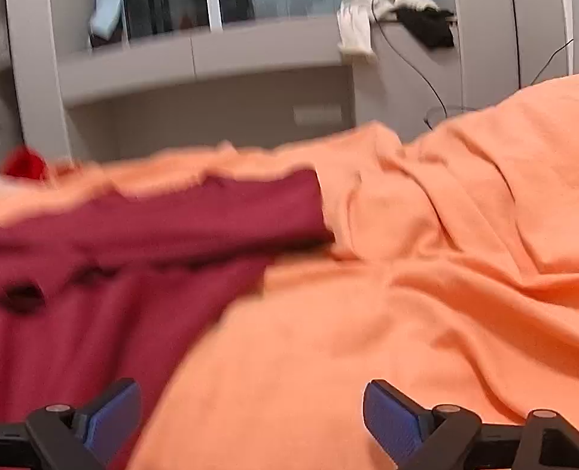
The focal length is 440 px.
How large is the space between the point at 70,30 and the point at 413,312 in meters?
2.30

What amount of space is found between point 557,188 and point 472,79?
4.993ft

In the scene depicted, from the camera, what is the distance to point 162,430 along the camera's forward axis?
16.9 cm

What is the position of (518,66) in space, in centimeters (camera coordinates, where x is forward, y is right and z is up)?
(163.6, 99.1, 74.3)

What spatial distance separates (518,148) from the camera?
441 mm

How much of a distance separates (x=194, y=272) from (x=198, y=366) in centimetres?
13.1

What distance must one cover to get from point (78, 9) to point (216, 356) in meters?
2.40

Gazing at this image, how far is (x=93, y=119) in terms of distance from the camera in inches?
85.07

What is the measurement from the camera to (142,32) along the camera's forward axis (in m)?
2.46

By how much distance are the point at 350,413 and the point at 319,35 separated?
1.80 meters

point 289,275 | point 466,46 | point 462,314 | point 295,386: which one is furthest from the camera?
point 466,46

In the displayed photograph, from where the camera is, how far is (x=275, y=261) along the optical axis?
1.176ft

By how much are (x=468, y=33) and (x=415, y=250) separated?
65.29 inches

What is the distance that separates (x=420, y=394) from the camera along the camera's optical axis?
0.19 meters

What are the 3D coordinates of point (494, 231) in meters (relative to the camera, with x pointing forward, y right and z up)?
(0.359, 0.179, 0.006)

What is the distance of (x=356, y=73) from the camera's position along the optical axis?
5.762 feet

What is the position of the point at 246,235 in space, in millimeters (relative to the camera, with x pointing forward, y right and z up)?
(370, -36, 0)

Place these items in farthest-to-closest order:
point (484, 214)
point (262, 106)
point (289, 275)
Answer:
point (262, 106) > point (484, 214) > point (289, 275)

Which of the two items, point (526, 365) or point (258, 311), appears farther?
point (258, 311)

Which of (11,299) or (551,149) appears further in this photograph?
(551,149)

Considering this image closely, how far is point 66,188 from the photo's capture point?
69.5 centimetres

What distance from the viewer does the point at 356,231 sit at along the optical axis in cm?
39.1

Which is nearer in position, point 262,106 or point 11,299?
point 11,299
